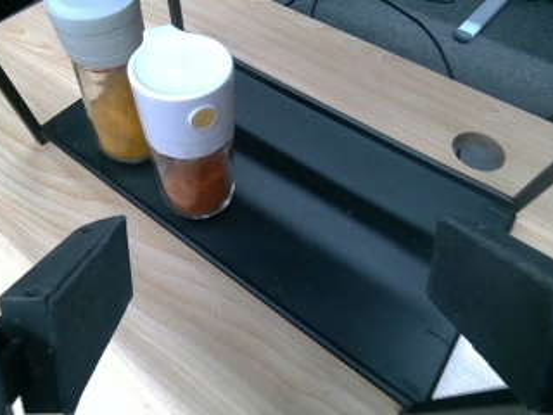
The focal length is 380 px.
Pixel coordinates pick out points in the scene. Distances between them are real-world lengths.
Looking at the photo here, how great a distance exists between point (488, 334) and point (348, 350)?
7.52 inches

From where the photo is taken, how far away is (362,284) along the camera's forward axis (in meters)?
0.286

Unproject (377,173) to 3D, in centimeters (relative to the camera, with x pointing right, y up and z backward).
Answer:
(8.9, 3.0, -34.3)

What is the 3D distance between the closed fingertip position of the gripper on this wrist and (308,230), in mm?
196

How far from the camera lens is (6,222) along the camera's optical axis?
300mm

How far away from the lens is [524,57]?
1.520 m

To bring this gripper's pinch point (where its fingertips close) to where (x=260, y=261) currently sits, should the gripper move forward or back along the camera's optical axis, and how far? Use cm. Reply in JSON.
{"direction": "forward", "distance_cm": 17.5}

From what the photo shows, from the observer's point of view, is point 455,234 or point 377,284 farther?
point 377,284

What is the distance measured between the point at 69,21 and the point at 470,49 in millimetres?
1661

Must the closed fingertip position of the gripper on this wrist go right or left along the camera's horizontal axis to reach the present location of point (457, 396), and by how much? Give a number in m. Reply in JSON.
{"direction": "right", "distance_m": 0.090}

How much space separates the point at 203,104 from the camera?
199 mm

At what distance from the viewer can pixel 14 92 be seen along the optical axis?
296 mm

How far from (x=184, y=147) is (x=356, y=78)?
0.277 metres

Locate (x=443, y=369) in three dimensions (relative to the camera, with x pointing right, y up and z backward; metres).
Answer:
(0.110, -0.108, -0.260)

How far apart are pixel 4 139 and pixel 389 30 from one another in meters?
1.546

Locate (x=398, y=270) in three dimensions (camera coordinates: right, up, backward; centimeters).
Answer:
(9.2, -4.8, -29.4)

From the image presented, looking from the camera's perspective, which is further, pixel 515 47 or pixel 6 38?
pixel 515 47

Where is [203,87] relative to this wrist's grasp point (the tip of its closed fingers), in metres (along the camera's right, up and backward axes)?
(-0.038, 0.071, -0.085)

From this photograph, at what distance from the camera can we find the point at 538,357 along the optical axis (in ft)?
0.227

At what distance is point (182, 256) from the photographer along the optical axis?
298 mm

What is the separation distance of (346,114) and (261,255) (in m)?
0.172

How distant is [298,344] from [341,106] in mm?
250

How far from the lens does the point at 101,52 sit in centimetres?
22.9

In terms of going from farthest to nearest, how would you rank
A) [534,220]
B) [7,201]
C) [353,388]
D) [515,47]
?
[515,47] > [534,220] > [7,201] > [353,388]

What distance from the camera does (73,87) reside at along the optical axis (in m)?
0.389

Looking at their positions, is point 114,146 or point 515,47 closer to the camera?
point 114,146

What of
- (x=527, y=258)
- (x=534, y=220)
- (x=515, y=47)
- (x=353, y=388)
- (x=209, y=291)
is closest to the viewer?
(x=527, y=258)
